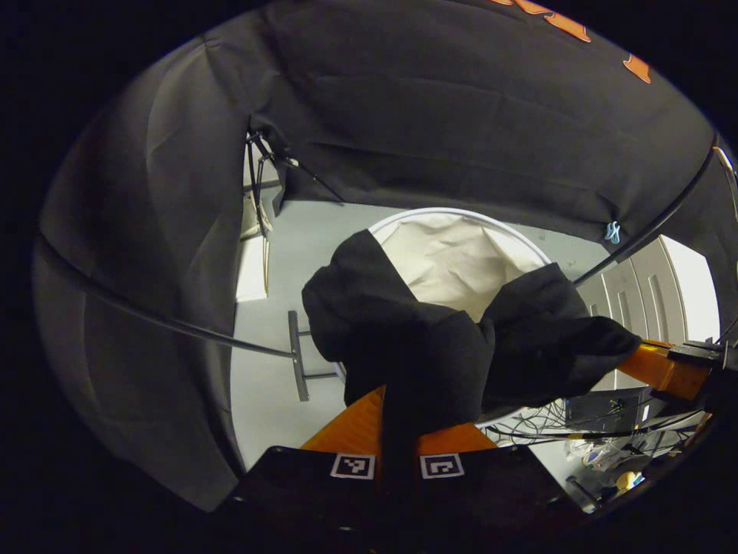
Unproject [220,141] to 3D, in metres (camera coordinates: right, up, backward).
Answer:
(-0.487, 0.480, -0.556)

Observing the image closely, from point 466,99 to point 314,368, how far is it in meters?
1.057

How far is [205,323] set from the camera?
709mm

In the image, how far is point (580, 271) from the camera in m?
0.819

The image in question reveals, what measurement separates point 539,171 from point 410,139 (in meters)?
0.489

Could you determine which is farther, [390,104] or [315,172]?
[315,172]

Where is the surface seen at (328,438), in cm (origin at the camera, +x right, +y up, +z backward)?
(-2.0, -8.0, -8.6)

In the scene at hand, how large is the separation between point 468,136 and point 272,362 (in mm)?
1081

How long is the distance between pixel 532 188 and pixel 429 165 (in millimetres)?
421

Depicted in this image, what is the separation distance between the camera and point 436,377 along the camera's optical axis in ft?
0.396

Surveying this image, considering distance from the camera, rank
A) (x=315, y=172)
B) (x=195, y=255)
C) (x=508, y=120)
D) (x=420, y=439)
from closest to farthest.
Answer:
(x=420, y=439), (x=508, y=120), (x=195, y=255), (x=315, y=172)

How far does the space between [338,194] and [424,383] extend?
3.248 feet

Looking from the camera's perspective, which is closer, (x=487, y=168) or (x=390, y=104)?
(x=390, y=104)

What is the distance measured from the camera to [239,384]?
0.738 meters

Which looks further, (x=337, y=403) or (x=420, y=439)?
(x=337, y=403)

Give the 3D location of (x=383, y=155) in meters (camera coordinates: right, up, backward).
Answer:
(0.041, 0.485, -0.766)

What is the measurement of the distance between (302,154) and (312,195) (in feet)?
0.848

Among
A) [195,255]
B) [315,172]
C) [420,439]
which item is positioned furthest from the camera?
[315,172]

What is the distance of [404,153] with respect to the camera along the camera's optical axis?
29.44 inches

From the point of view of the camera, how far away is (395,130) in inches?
25.95

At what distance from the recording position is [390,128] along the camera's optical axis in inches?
25.63

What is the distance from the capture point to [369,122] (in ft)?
2.093

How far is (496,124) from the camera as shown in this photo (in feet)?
1.785
